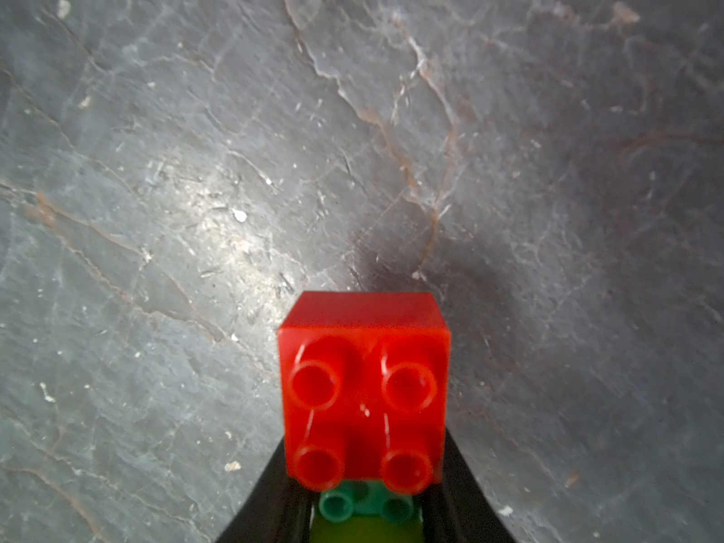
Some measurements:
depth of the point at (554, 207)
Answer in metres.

0.085

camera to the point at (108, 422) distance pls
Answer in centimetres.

11.7

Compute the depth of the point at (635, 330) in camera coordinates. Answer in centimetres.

9.2

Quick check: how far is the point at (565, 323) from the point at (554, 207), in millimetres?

33

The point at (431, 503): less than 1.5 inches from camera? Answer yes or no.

no

